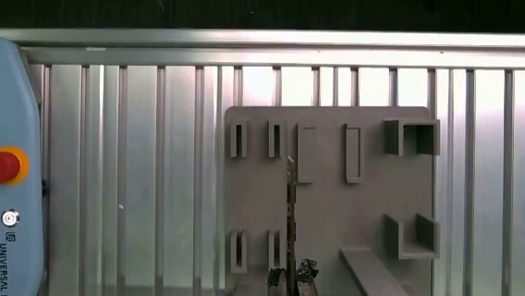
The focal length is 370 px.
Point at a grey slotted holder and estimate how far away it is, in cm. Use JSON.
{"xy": [369, 229], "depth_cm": 36.5}
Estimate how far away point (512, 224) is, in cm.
37.1
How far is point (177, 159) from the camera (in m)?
0.374
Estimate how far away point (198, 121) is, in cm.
37.5
